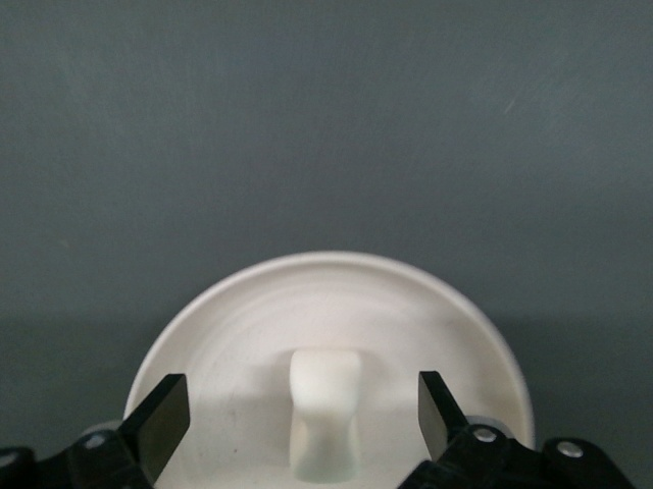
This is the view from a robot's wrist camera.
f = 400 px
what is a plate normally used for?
a plate is normally used for holding and serving food.

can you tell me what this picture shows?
a robot gripper's two black fingers are over a round white dish with a smooth white object on it, all against a plain dark grey surface.

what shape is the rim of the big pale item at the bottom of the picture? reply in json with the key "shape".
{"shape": "round"}

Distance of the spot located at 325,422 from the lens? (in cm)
The spot located at 325,422 sits about 19.8 cm away.

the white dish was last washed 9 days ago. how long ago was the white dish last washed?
it was last washed 9 days ago.

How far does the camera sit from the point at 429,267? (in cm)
It's 20.8 cm away.

